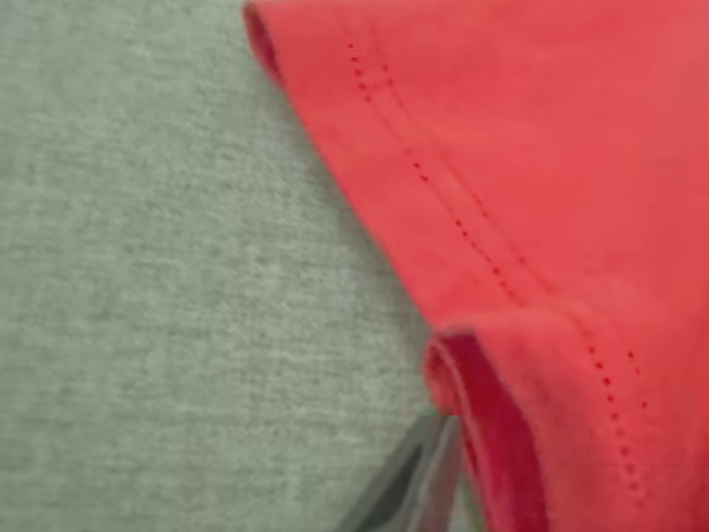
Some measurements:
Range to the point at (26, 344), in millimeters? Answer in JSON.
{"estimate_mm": 112}
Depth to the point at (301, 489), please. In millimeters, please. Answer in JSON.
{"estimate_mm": 104}
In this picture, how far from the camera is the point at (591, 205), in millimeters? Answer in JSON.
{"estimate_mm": 122}
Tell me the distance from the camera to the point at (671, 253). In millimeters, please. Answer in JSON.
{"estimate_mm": 115}
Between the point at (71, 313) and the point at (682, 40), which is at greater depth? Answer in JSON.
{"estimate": "point at (682, 40)"}
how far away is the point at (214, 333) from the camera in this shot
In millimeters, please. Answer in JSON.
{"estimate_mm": 115}
